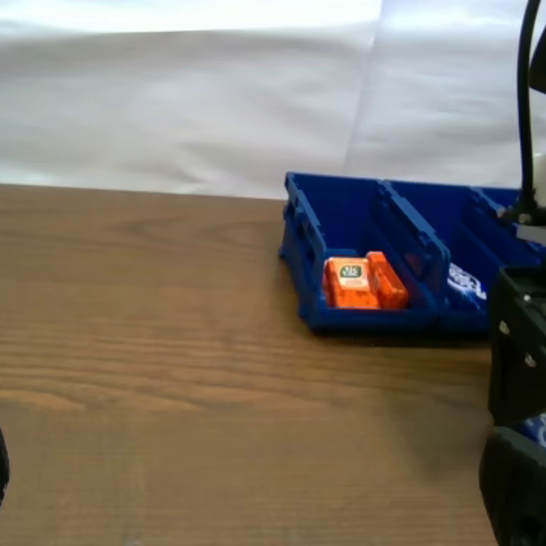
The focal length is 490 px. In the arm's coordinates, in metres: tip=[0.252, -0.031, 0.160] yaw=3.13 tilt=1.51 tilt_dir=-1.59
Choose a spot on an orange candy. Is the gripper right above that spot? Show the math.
Orange candy: at (364, 284)
Going straight down, the gripper lands: below the picture
Gap right in the picture ≈ 0.107 m
Gap up in the picture ≈ 0.292 m
Picture right, in the arm's axes = (cos(yaw), sin(yaw)) = (cos(3.13), sin(3.13)) = (-1.000, 0.012)
Picture up, in the arm's axes = (-sin(yaw), cos(yaw)) = (-0.012, -1.000)
Move = gap right · picture right + gap up · picture up = 0.107 · (-1.000, 0.012) + 0.292 · (-0.012, -1.000) = (-0.111, -0.291) m
Target = tip + move = (0.252, -0.031) + (-0.111, -0.291) = (0.141, -0.322) m
Distance to move = √((-0.111)² + (-0.291)²) = 0.311 m
Lined up (within 0.02 m)? 0.311 ≥ 0.02, so no
